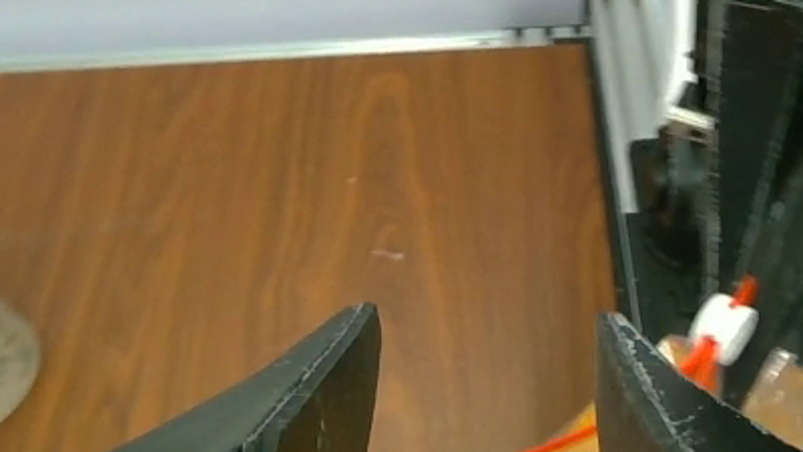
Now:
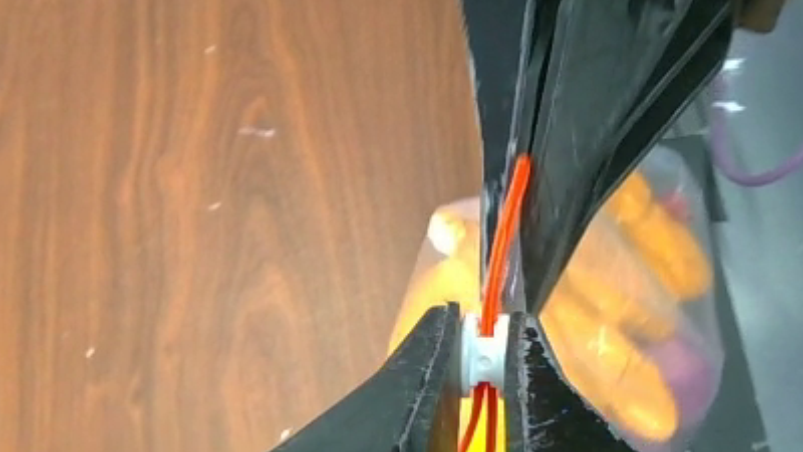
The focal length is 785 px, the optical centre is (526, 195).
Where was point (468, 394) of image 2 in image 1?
moved
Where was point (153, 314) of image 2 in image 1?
hidden
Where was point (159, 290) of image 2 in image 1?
hidden
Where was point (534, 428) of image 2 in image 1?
on the gripper
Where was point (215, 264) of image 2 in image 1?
hidden
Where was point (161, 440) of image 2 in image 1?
out of view
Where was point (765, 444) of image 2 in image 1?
out of view
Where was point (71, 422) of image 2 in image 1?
out of view
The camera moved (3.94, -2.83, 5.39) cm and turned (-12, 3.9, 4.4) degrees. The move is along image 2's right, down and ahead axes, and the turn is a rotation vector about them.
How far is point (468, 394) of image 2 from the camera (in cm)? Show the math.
In image 1: it moved, so can't triangulate
Depth: about 13.6 cm
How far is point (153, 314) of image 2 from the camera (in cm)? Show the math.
In image 1: hidden, so can't triangulate
Depth: about 50.7 cm
